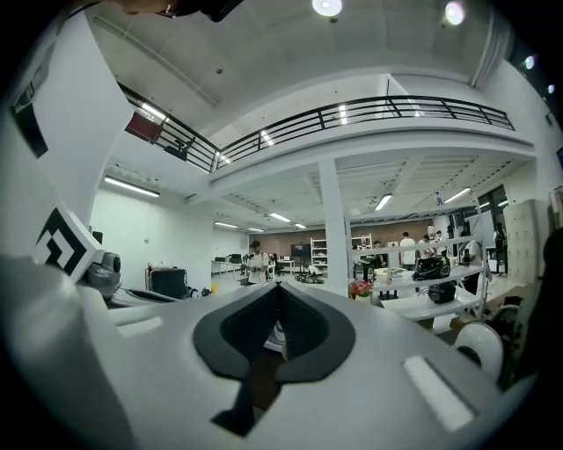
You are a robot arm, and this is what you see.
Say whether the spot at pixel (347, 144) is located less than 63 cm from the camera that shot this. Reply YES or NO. NO
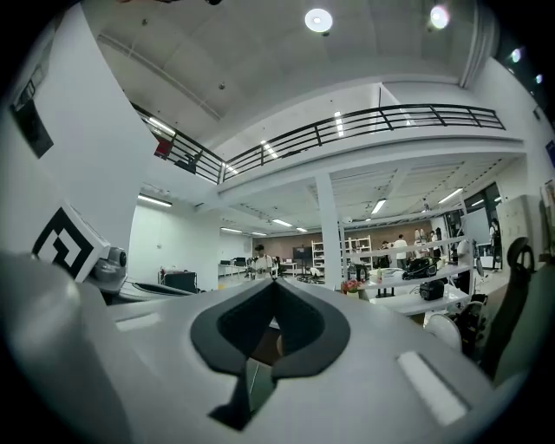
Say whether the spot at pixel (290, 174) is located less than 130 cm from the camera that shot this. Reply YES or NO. NO
